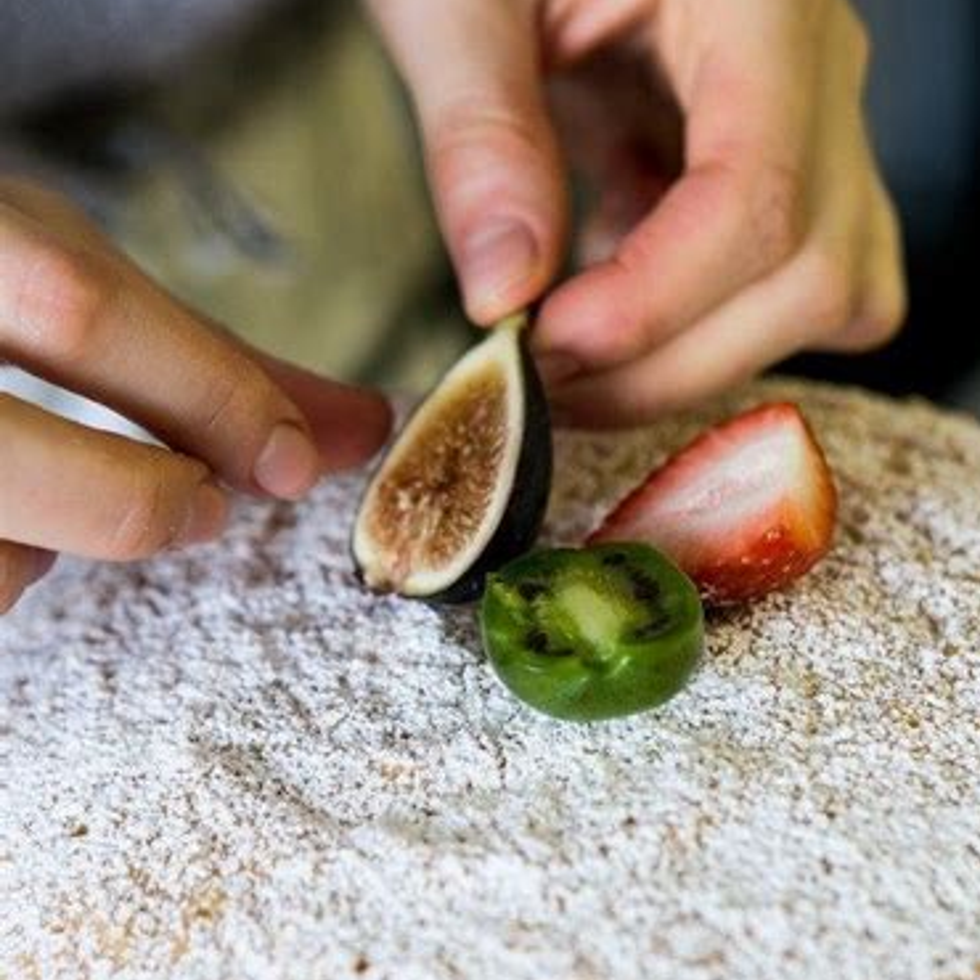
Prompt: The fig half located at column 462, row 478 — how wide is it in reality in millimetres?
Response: 24 millimeters

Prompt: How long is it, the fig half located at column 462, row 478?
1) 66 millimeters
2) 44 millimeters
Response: 2

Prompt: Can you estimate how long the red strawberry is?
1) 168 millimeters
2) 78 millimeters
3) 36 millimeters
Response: 3

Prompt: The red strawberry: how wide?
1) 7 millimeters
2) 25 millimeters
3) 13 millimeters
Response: 2

